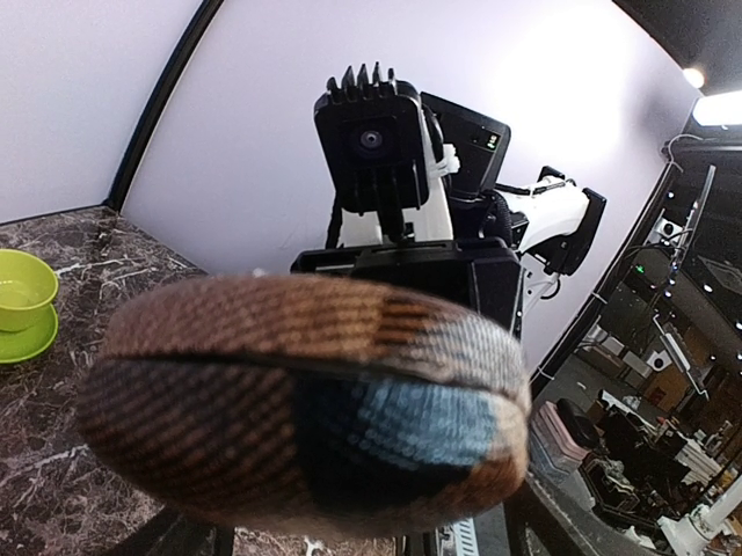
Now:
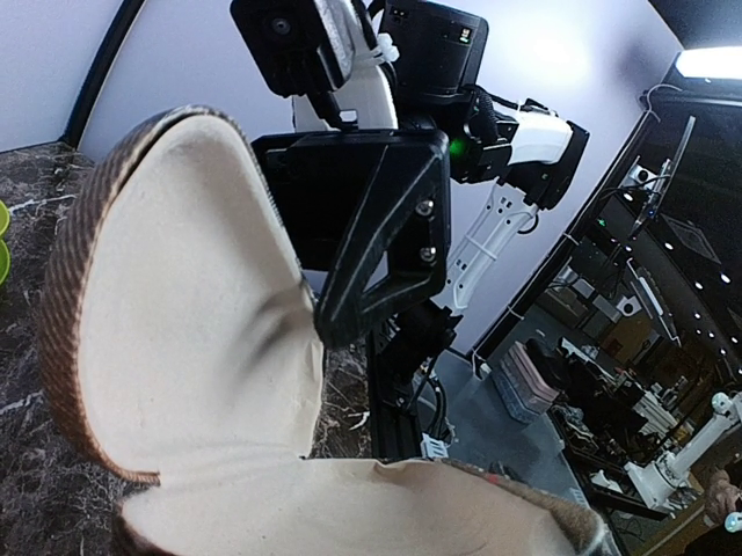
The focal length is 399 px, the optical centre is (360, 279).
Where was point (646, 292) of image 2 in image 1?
[673, 347]
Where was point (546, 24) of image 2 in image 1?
[565, 85]
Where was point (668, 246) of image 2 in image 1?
[707, 288]
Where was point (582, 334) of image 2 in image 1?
[624, 384]
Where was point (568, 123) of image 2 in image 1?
[585, 191]
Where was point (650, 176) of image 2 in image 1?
[676, 230]
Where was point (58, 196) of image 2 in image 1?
[102, 261]
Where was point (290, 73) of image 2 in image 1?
moved
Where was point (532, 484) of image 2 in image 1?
hidden
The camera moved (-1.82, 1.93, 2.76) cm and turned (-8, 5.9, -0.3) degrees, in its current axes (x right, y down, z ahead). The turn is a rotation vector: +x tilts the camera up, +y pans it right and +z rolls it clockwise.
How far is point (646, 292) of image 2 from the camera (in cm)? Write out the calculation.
Match in image 1: (673, 347)
Lens distortion: too large to triangulate
Depth ≈ 59.5 cm
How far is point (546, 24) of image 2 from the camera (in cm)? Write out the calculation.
Match in image 1: (565, 85)
Lens distortion: too large to triangulate
Depth ≈ 59.2 cm
